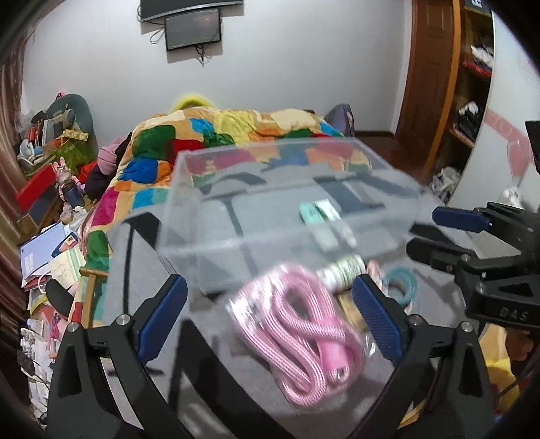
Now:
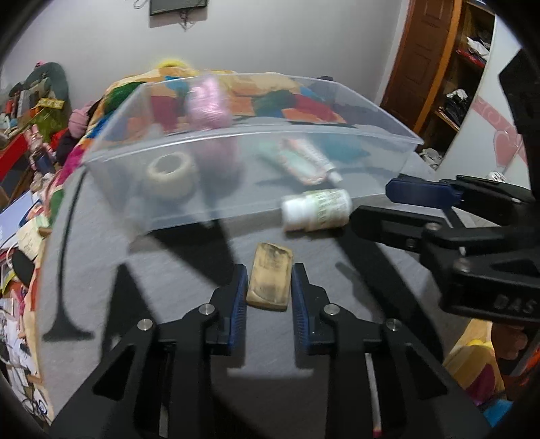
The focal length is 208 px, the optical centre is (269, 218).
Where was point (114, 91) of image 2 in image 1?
[142, 134]
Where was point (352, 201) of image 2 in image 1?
[369, 258]
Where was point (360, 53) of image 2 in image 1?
[372, 77]
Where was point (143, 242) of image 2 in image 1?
[202, 301]
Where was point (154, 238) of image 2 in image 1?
[211, 298]
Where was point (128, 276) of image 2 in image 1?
[192, 328]
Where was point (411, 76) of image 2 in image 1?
[423, 95]
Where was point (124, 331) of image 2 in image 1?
[191, 370]
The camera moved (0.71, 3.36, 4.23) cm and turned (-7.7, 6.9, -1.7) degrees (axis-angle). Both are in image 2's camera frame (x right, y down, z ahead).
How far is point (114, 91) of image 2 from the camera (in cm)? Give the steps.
In image 1: (142, 134)
Lens distortion: too large to triangulate
Estimated depth ≈ 42.4 cm
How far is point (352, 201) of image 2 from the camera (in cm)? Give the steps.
In image 1: (369, 258)
Lens distortion: too large to triangulate
Estimated depth ≈ 18.3 cm
